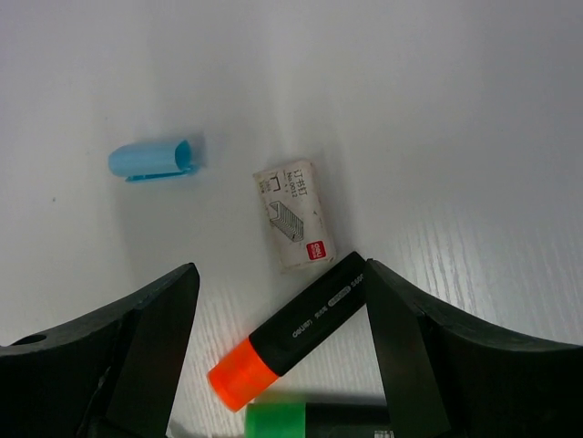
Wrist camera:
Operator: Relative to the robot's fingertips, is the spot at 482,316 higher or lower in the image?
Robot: In the image, the spot at 482,316 appears lower than the robot's fingertips.
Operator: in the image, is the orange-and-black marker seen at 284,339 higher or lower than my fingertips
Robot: The orange-and-black marker seen at 284,339 is lower in the image.
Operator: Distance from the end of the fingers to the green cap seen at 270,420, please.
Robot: Around 3.6 in to the green cap seen at 270,420.
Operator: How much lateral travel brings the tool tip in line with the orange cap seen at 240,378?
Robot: About 0.9 in to the left, I think.
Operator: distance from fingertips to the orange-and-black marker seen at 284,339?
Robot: The fingertips are 2.0 in from the orange-and-black marker seen at 284,339.
